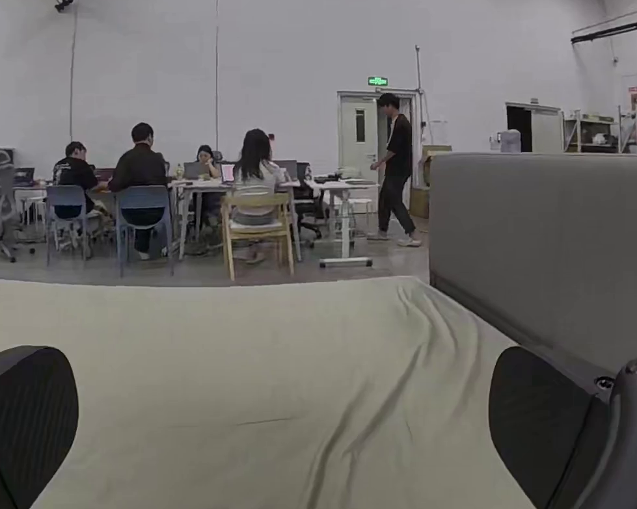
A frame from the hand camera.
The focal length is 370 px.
measured distance the surface at <513, 21> to the surface at <41, 285> (m) ... 9.10
viewer distance to the surface at <310, 42> (m) ... 5.56
the surface at <255, 195> distance to camera (m) ... 2.88
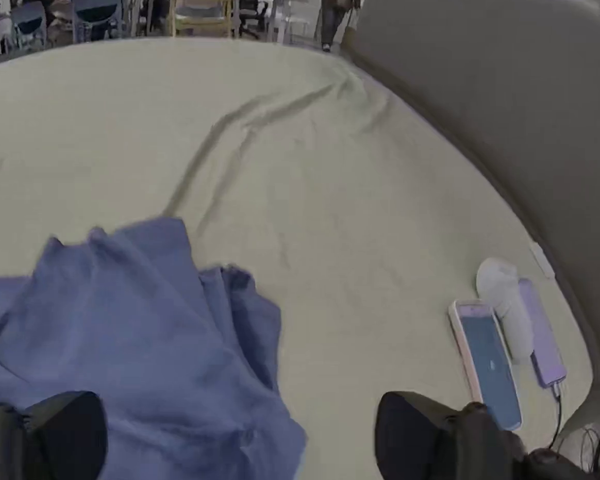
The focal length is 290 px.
measured distance the surface at <229, 11> to the surface at <92, 353> (m) ... 3.11
viewer distance to the surface at <92, 353> (m) ... 0.16
the surface at <370, 356> distance to camera (m) ... 0.24
